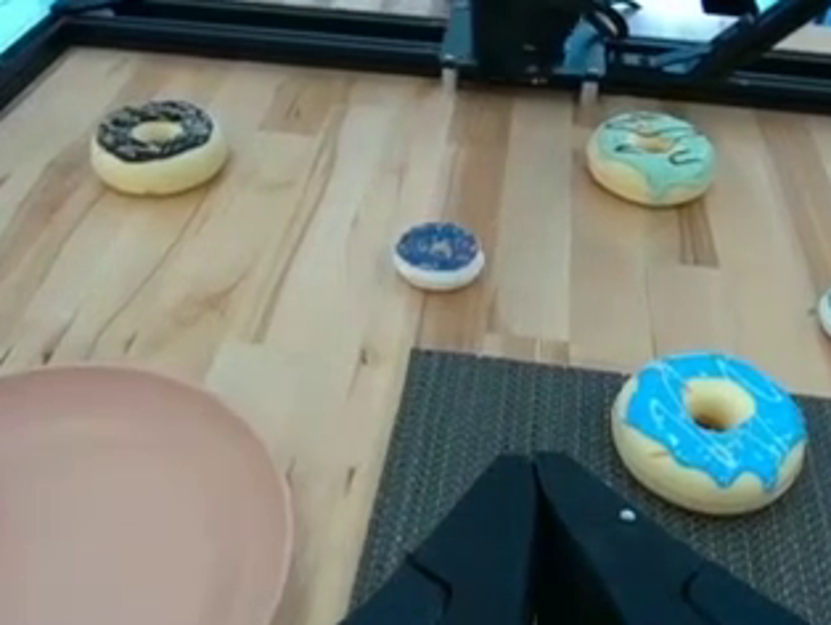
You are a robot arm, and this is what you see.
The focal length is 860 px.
the blue-iced donut near x=707, y=422 width estimate:
3 inches.
